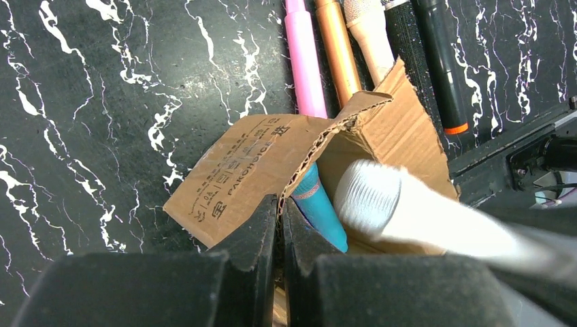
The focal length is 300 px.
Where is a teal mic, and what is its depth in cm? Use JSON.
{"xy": [309, 194], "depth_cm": 29.2}
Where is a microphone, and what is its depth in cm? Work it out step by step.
Location: (329, 13)
Edge pixels: (326, 54), (350, 48)
Apparent span = √((350 − 326)² + (54 − 48)²) = 25 px
Real span ≈ 3.0 cm
Depth = focal length × real span / apparent span = 300 × 3.0 / 25 = 36.0 cm
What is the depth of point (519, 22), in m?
0.489
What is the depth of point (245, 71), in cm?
36.2
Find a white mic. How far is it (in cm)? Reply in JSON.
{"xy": [373, 42], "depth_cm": 37.6}
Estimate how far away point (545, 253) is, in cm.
17.5
